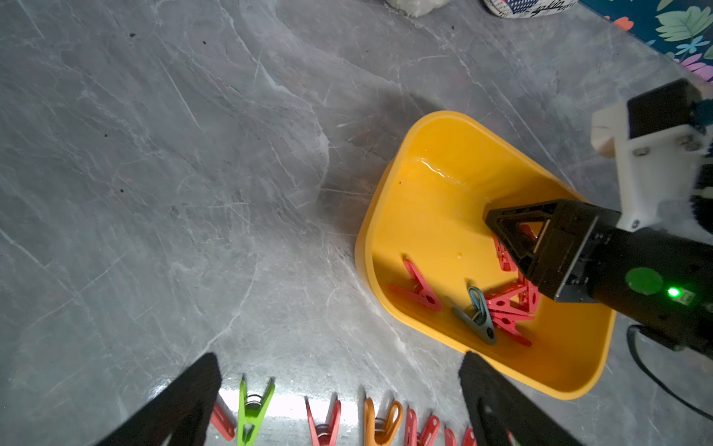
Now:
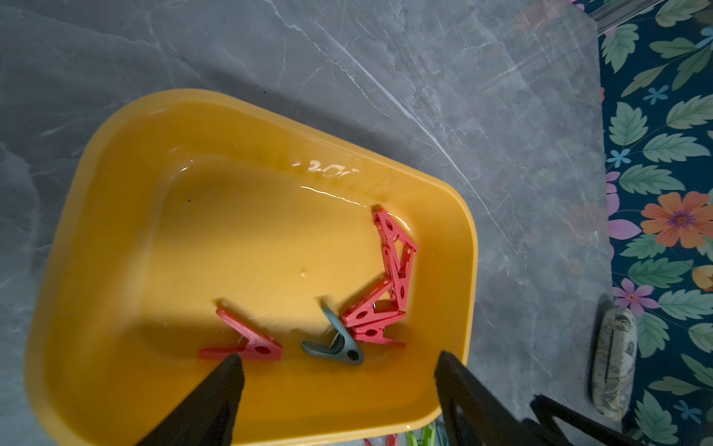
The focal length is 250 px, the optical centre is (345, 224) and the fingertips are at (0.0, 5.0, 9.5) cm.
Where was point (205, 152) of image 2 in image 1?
[417, 154]
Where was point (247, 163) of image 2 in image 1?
[437, 166]
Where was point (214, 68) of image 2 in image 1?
[427, 102]
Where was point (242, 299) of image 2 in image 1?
[417, 259]
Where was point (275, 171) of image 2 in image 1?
[450, 176]
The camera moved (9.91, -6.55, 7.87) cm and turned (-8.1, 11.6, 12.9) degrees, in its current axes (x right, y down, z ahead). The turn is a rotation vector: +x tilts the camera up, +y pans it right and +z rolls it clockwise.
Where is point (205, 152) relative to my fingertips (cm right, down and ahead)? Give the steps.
Match in image 1: (417, 154)
Lens distortion: small
Without the rotation = (417, 154) rotated by (8.1, -11.6, -12.9) degrees = (346, 108)
Parallax in x = 346 − 205 = 141 px
Pixels from centre = 346 − 345 = 1 px
Depth = (focal length × move right − pixels from centre × move ahead) ÷ parallax = (250 × 9.91 − 1 × 7.87) ÷ 141 = (2477.5 − 7.87) ÷ 141 = 2469.63 ÷ 141 = 17.5 cm
Right of the camera ≈ -9.8 cm
Down from the camera ≈ -4.7 cm
From the fingertips = (right, down, depth) − fingertips = (-9.8, -4.7, 17.5) − (0.0, 5.0, 9.5) = (-9.8, -9.7, 8.0) cm
Between the fingers? no
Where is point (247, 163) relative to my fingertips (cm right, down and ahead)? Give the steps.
Match in image 1: (437, 166)
Lens distortion: small
Without the rotation = (437, 166) rotated by (8.1, -11.6, -12.9) degrees = (367, 117)
Parallax in x = 367 − 247 = 120 px
Pixels from centre = 367 − 345 = 22 px
Depth = (focal length × move right − pixels from centre × move ahead) ÷ parallax = (250 × 9.91 − 22 × 7.87) ÷ 120 = (2477.5 − 173.14) ÷ 120 = 2304.36 ÷ 120 = 19.2 cm
Right of the camera ≈ -7.5 cm
Down from the camera ≈ -4.4 cm
From the fingertips = (right, down, depth) − fingertips = (-7.5, -4.4, 19.2) − (0.0, 5.0, 9.5) = (-7.5, -9.4, 9.7) cm
Between the fingers? no
